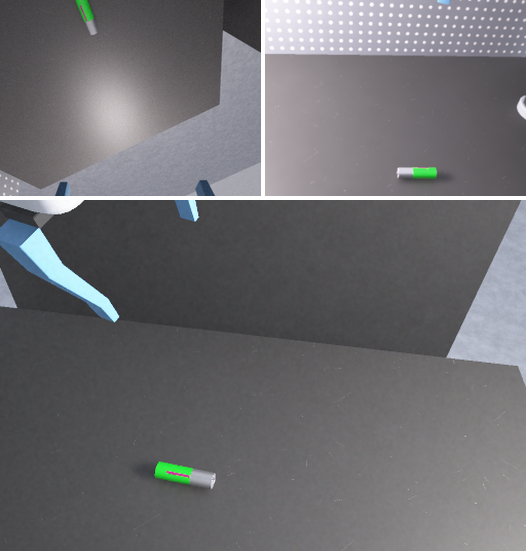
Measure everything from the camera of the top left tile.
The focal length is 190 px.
tcp to the battery along the approach axis, how far
Options: 4.1 centimetres | 14.6 centimetres | 7.8 centimetres | 27.4 centimetres
27.4 centimetres
Align with the battery: left or right?
Options: left | right
left
